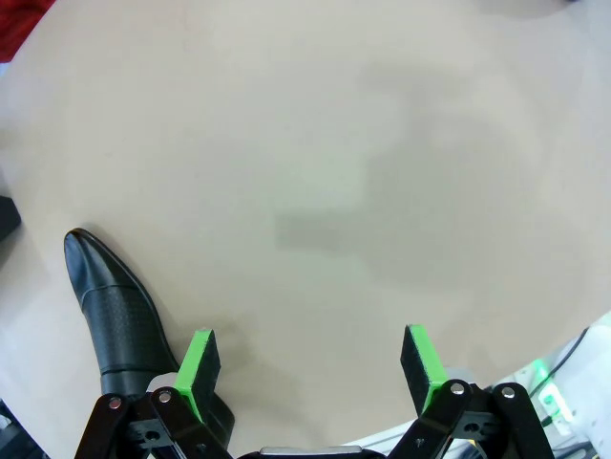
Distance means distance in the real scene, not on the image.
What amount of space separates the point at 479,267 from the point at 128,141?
0.325 meters

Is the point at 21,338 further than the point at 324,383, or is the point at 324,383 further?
the point at 21,338

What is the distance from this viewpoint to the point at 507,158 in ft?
0.768

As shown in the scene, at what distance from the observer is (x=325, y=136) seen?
0.253 metres

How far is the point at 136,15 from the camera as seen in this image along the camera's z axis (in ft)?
0.800

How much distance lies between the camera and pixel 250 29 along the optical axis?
0.778 feet

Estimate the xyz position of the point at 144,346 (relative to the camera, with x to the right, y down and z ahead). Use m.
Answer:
(-0.145, 0.099, 0.277)

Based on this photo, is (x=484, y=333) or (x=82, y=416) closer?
(x=484, y=333)

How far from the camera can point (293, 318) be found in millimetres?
298

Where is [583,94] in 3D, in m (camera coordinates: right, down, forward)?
(0.235, -0.120, 0.205)

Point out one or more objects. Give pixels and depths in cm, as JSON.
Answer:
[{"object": "shoe", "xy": [115, 310], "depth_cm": 27.3}]

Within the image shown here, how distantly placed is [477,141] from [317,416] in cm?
30.0

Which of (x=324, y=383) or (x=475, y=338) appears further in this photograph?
(x=324, y=383)

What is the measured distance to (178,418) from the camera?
0.277 ft

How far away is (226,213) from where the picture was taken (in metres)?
0.281

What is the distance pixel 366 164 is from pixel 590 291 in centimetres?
25.1

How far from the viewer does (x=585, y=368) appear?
1.113 ft

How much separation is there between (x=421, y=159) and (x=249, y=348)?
226 mm
